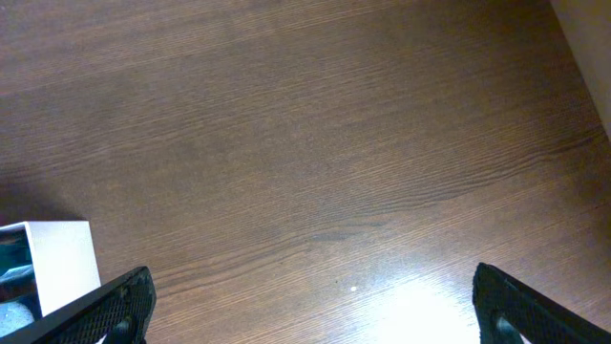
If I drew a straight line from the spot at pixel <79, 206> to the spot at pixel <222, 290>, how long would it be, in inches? Approximately 7.2 inches.
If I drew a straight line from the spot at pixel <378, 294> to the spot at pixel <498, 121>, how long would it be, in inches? Approximately 11.4 inches.
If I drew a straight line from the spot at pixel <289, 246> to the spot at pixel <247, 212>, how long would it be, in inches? Approximately 2.5 inches.
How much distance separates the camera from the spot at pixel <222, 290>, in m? Approximately 0.346 metres.
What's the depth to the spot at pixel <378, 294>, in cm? Approximately 37.0 centimetres.
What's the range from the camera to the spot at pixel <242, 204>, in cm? Approximately 36.4 centimetres.
